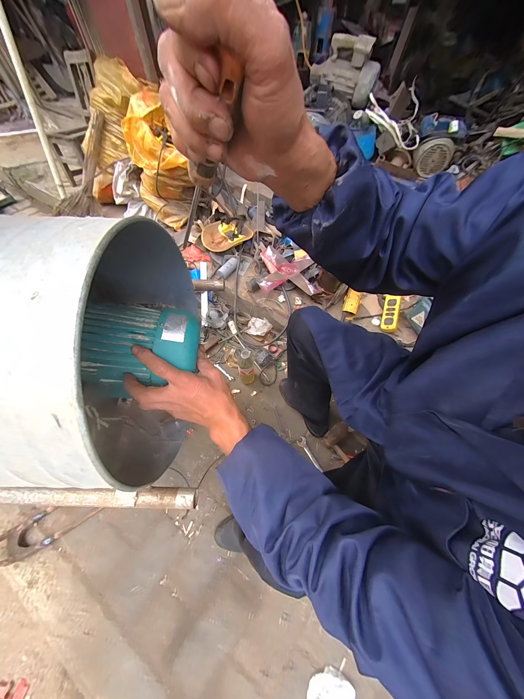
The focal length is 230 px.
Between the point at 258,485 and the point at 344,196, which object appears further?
the point at 258,485

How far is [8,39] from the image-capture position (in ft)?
3.572

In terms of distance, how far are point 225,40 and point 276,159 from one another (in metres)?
0.072

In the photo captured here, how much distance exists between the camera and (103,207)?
1.432 meters

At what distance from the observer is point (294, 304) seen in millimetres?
1054

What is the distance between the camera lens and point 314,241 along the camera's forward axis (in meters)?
0.261

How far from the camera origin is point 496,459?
7.14 inches

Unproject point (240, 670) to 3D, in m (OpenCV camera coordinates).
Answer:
(-0.056, 0.846, 0.606)

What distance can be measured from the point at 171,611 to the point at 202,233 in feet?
4.676

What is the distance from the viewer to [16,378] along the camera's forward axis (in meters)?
0.185

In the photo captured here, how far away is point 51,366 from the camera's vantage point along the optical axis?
0.602 feet

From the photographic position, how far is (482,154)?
1.214m

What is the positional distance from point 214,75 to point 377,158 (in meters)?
1.468

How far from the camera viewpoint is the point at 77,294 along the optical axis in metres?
0.190

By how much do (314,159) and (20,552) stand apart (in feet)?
3.970

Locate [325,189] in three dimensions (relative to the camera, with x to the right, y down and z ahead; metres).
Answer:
(0.066, -0.166, 0.239)

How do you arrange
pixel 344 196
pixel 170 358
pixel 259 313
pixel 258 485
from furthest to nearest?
pixel 259 313, pixel 170 358, pixel 258 485, pixel 344 196

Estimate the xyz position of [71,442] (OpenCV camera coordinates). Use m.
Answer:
(-0.166, 0.081, 0.201)

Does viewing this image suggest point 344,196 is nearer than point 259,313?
Yes

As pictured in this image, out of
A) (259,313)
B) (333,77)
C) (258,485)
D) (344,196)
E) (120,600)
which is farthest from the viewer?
(333,77)

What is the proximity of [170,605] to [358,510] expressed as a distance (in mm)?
751

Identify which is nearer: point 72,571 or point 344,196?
point 344,196

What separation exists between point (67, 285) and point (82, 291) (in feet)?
0.053
